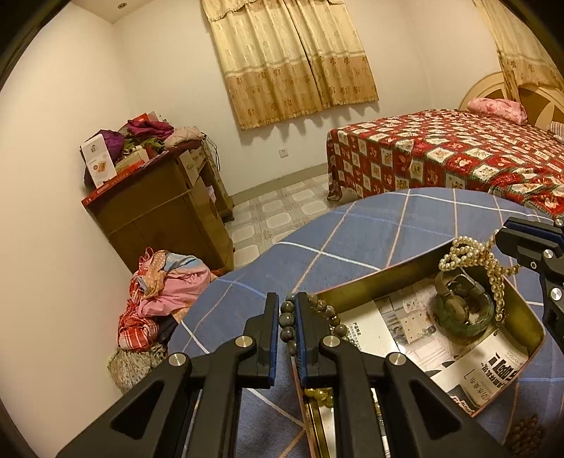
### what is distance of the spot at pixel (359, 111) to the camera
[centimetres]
195.2 cm.

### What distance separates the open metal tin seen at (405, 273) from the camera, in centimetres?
19.0 cm.

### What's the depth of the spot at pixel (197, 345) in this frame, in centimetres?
21.5 cm.

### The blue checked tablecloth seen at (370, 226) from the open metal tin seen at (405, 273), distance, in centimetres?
12.6 cm.

